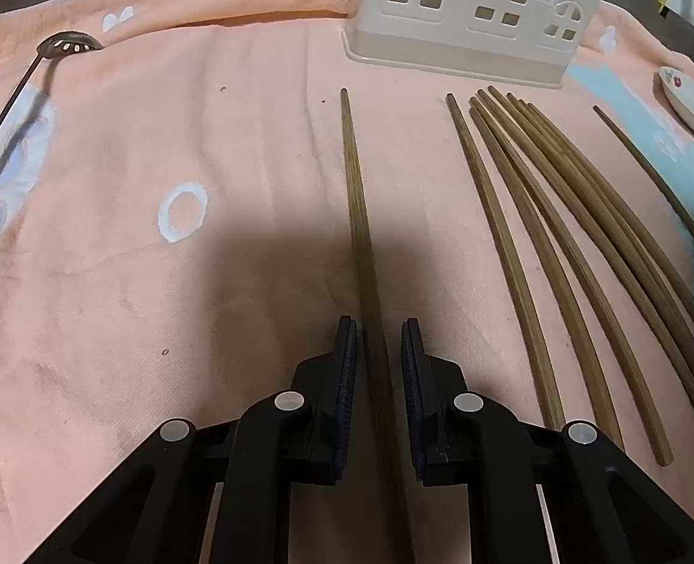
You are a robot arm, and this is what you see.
distance from camera to the spot at (x=202, y=425)? (Unit: centimetres) Format: JSON
Answer:
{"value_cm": 10.7}
What's the depth to the spot at (x=230, y=19)? (Unit: centimetres) Format: JSON
Answer:
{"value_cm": 23.8}
Is the spot at (x=340, y=270) more in the foreground than the spot at (x=213, y=361)? Format: JSON
Answer:
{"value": false}
The spot at (x=160, y=357) closer than 30 cm to the lens? Format: JSON
Answer:
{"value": true}
How far off is the spot at (x=569, y=369) from whoever took this picture? (Unit: centimetres) Format: JSON
Answer:
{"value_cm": 12.9}
